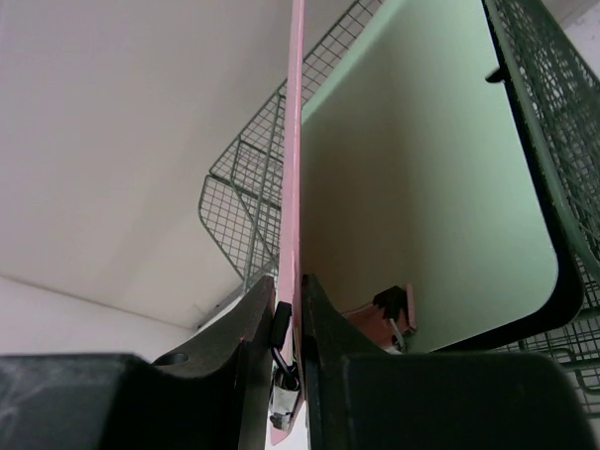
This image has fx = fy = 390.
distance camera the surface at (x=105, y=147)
~65.0 cm

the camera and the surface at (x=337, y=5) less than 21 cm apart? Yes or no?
no

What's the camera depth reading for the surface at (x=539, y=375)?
~3.2 cm

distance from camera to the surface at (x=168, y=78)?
~56.1 cm

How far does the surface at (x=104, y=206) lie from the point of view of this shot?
~75.4 cm

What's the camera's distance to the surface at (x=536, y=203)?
~12.6 cm

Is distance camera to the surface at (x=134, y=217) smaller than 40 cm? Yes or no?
no

